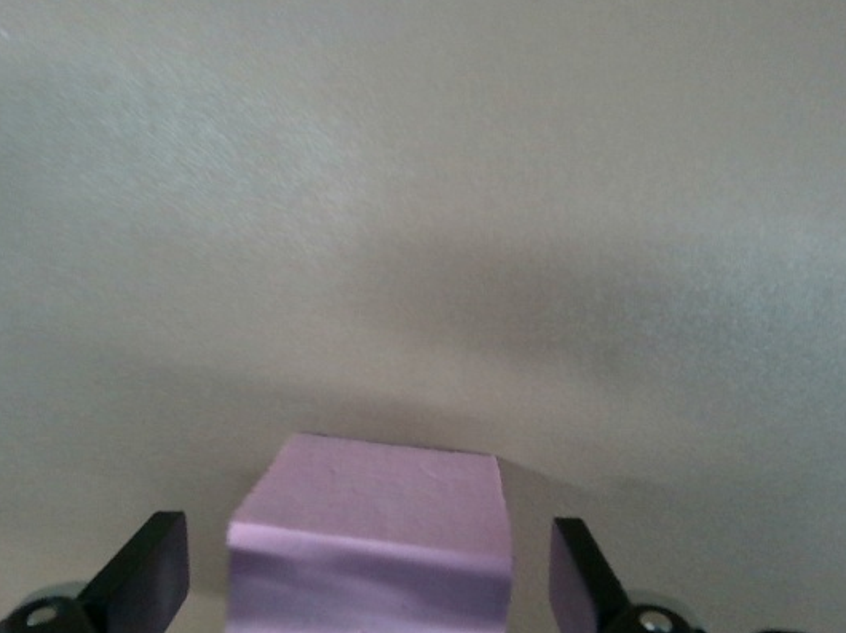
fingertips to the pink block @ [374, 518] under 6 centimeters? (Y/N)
Y

